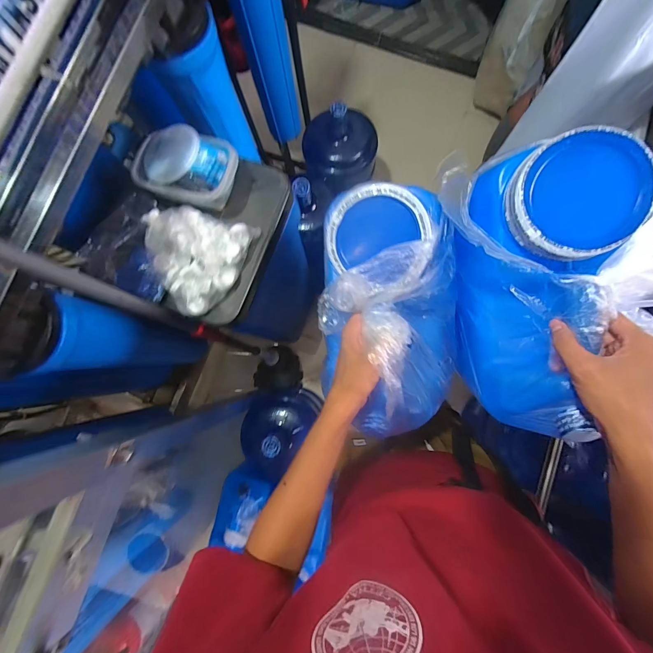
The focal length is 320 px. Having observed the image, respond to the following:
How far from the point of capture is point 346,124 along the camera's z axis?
1029 mm

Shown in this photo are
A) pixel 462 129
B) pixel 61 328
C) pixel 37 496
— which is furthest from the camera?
pixel 462 129

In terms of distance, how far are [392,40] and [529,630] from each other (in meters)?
2.069

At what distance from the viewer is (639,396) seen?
283 mm

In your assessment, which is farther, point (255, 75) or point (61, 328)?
point (255, 75)

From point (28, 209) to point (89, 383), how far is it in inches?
40.90

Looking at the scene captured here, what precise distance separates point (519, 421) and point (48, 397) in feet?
4.546

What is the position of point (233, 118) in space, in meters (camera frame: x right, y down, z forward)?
(-0.187, -0.419, 0.652)

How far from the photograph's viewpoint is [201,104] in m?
0.566

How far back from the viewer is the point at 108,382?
1255 millimetres

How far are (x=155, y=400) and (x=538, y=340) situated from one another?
1295 millimetres

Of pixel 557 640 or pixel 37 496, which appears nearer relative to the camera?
pixel 557 640

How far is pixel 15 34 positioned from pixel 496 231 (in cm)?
62.3

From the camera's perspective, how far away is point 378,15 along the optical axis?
5.065ft

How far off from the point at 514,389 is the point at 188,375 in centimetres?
119.5

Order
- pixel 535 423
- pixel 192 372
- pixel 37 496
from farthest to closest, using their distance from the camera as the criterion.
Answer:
pixel 192 372, pixel 535 423, pixel 37 496

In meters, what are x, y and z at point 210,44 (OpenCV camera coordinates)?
(-0.183, -0.442, 0.508)

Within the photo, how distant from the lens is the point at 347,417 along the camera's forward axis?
0.375m

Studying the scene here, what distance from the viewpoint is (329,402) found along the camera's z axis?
37.1 cm

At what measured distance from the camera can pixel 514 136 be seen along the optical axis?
842mm

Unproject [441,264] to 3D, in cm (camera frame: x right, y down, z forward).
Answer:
(13.8, -7.4, 39.1)

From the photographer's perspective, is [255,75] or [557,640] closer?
[557,640]

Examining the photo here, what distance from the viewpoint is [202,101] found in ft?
1.845
